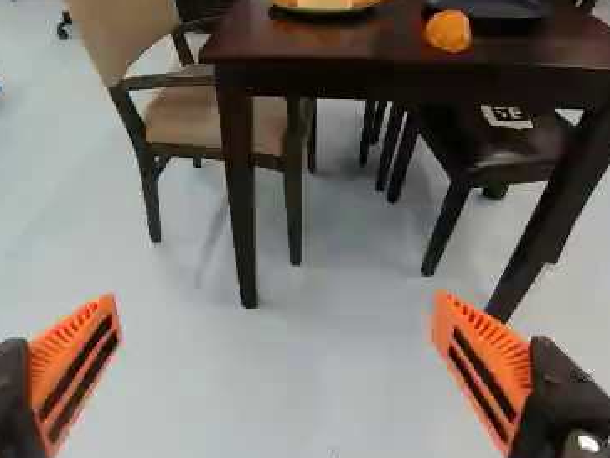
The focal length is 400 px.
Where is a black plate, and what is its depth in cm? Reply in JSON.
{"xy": [496, 14], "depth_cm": 83.3}
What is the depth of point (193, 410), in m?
0.946
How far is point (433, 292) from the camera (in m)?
1.193
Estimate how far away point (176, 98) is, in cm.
112.6
